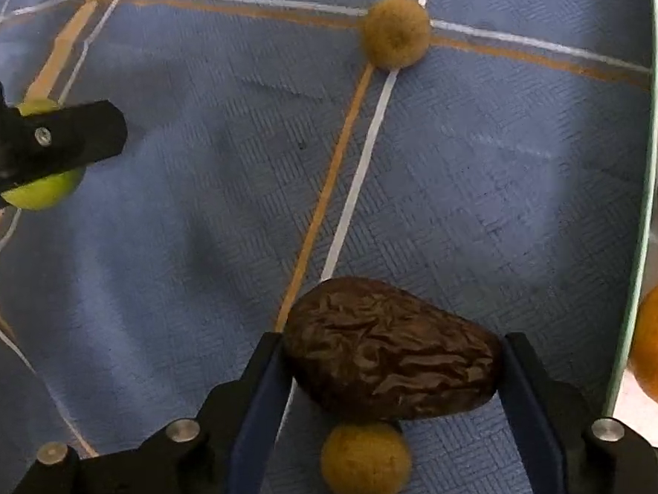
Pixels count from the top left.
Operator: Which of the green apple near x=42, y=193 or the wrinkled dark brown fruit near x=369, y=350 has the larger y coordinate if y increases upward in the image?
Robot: the green apple
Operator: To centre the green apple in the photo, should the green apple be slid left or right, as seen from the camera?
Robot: right
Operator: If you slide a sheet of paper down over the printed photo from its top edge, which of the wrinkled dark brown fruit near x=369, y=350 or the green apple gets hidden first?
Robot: the green apple
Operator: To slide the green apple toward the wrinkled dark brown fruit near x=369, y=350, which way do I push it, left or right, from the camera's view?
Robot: right
